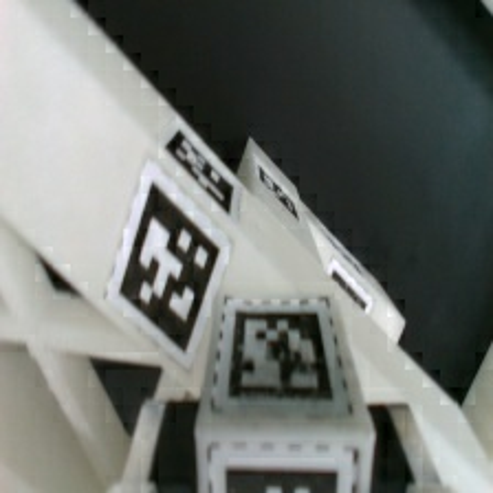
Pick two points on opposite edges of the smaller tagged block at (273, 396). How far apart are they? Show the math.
Physical size ≈ 2.9 cm
Edge pixels: (203, 396), (359, 396)
Size in pixels = 359 - 203 = 156 px
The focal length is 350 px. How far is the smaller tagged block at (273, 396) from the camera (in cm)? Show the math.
Distance from the camera = focal length * physical size / size in pixels = 350 * 2.9 / 156 = 6.5 cm
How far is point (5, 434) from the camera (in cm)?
11.2
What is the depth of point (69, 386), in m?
0.113
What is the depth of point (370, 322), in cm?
12.5
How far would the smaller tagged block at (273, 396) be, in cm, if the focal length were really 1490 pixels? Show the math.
Distance from the camera = focal length * physical size / size in pixels = 1490 * 2.9 / 156 = 27.7 cm
